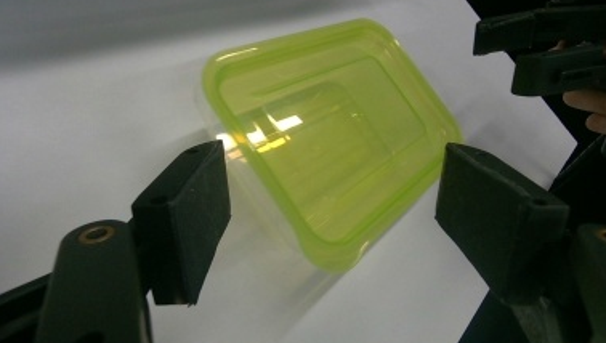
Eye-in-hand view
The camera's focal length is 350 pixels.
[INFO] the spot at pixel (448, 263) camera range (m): 0.245
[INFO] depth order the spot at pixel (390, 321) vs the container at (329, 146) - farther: container at (329, 146)
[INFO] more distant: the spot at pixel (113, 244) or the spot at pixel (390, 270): spot at pixel (390, 270)
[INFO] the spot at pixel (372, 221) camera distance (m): 0.165
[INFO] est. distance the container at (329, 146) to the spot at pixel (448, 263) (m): 0.120
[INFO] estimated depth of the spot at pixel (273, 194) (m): 0.150
